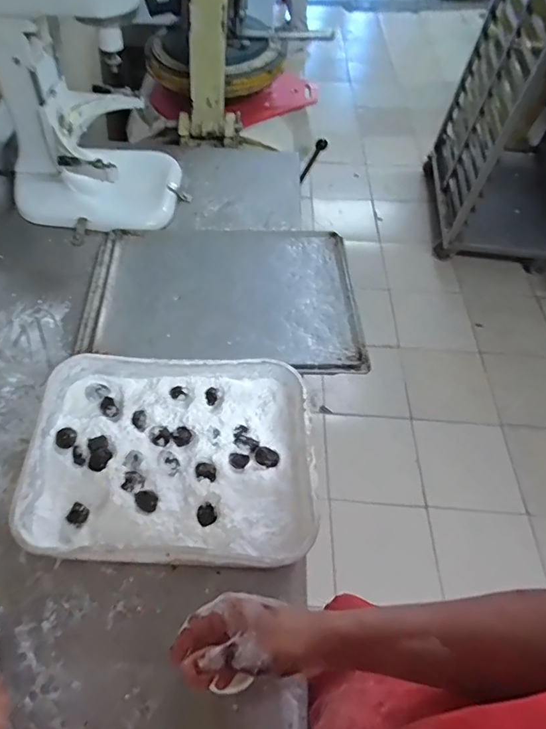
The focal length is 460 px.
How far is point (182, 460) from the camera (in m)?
0.631
